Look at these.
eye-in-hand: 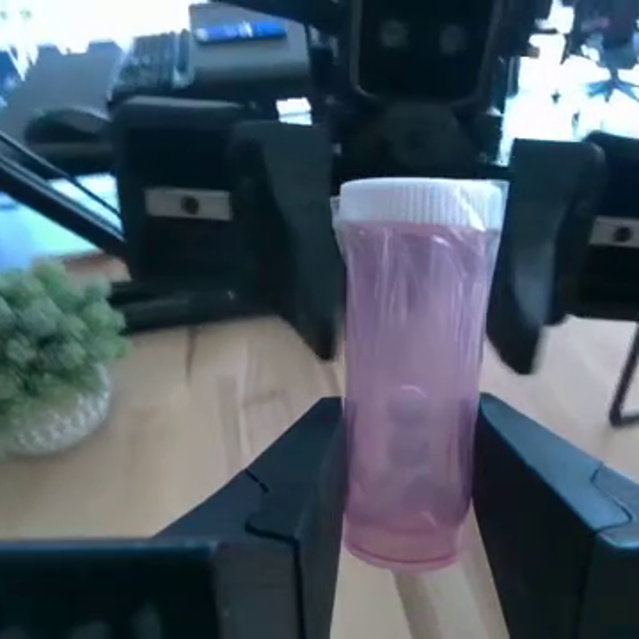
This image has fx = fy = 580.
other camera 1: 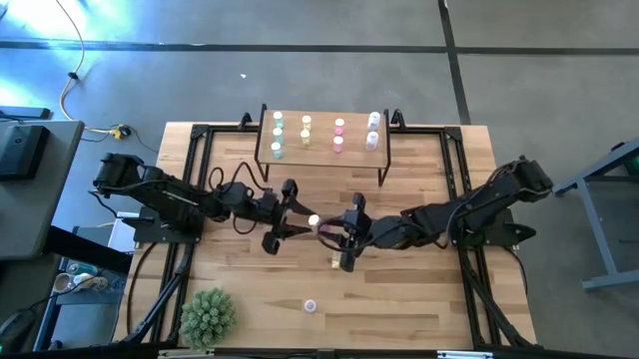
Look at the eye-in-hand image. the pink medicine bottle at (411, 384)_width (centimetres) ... 2.2
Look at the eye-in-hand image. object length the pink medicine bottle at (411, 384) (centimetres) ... 6.4
